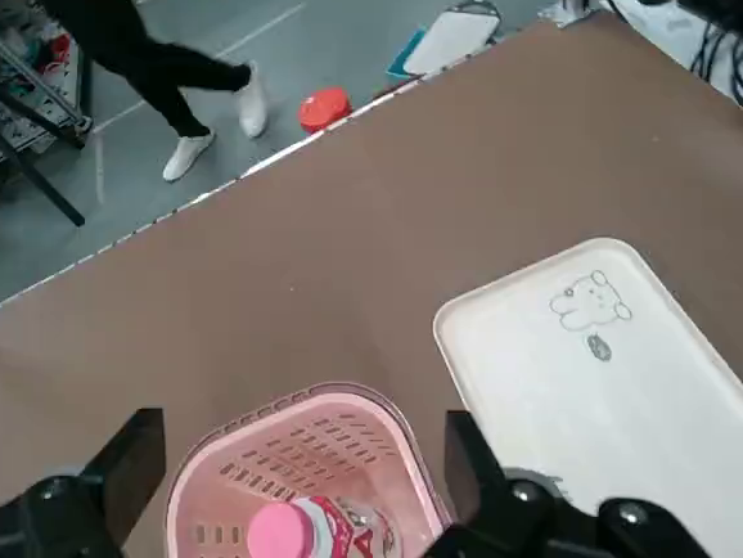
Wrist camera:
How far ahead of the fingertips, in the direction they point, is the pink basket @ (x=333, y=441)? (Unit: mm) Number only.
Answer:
256
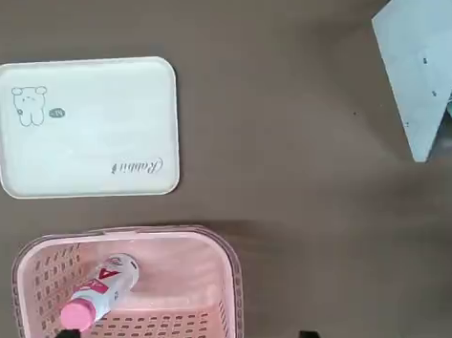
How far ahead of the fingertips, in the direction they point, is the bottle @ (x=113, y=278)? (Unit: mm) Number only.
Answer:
374
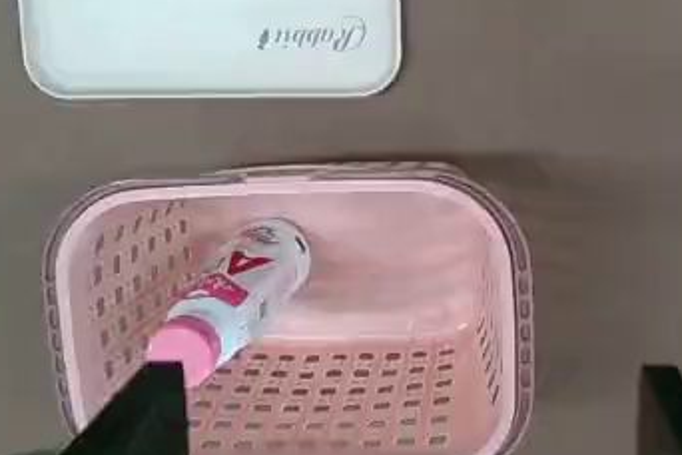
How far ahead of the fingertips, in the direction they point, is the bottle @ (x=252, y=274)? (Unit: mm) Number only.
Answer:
359
